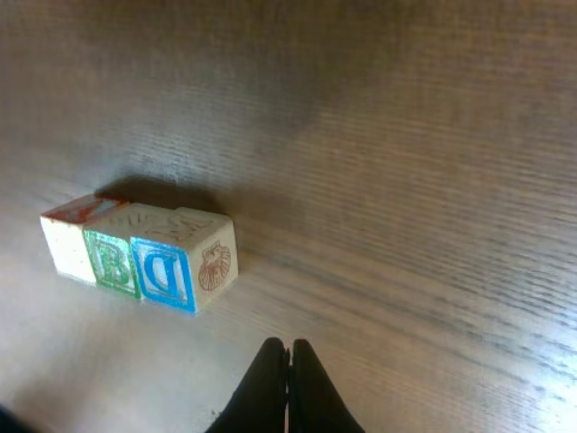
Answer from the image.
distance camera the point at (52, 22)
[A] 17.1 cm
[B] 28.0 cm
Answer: [A]
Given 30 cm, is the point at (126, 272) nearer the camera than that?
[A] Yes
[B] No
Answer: [A]
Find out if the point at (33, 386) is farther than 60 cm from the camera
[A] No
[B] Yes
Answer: [A]
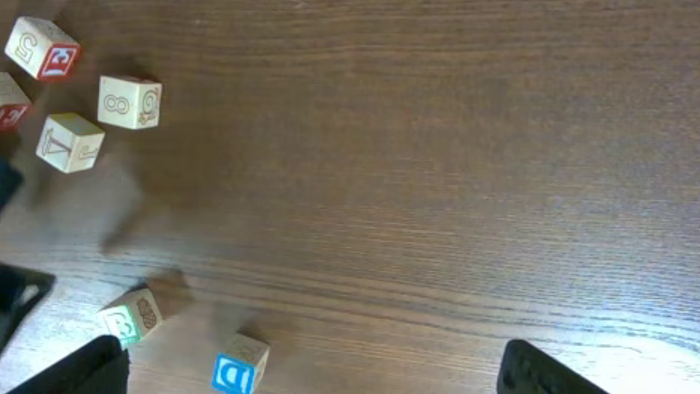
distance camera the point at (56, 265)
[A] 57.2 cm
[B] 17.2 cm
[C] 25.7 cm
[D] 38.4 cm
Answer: [D]
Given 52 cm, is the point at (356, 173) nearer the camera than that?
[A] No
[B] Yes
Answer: [B]
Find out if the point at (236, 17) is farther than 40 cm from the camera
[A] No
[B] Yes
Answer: [A]
